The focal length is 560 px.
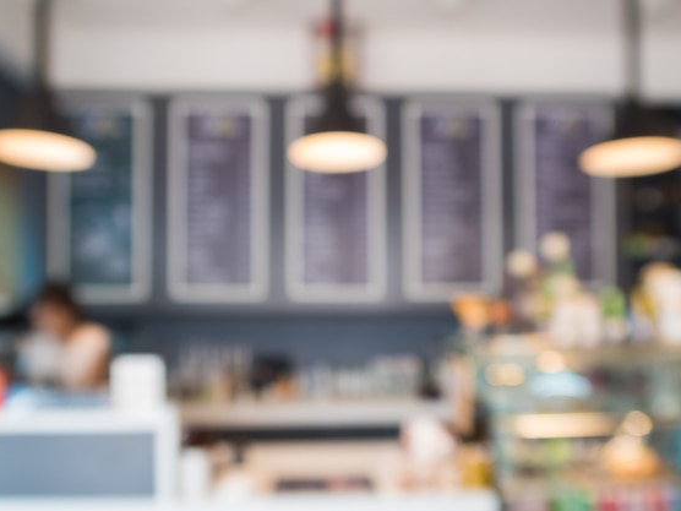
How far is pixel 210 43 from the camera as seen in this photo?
142 inches

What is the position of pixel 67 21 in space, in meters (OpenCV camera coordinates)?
(-1.69, -1.45, 3.47)

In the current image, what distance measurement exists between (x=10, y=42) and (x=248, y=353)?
232cm

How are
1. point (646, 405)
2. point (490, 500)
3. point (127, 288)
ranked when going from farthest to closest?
point (127, 288) → point (646, 405) → point (490, 500)

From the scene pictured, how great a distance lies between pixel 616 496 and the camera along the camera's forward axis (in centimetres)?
206

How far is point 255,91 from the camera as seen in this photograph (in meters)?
3.43

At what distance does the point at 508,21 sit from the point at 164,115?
2206mm

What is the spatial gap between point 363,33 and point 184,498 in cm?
292

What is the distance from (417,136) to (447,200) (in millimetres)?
437

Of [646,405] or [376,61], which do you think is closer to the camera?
[646,405]

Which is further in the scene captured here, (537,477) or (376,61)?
(376,61)

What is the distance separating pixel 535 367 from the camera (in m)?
2.07

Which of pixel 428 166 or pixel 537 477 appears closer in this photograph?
pixel 537 477

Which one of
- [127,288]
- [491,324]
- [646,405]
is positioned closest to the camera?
[646,405]

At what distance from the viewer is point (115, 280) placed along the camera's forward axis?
10.9 ft

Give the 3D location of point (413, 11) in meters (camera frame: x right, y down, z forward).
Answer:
(0.44, -1.47, 3.38)

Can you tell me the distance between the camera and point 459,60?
3672mm

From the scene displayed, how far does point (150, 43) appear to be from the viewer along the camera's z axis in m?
3.59

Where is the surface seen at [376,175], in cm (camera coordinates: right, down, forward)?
(22, -49, 344)

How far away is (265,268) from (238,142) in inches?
31.1

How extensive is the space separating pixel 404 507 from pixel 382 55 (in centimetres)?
282

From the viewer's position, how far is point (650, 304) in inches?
91.1

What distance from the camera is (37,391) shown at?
7.01 feet
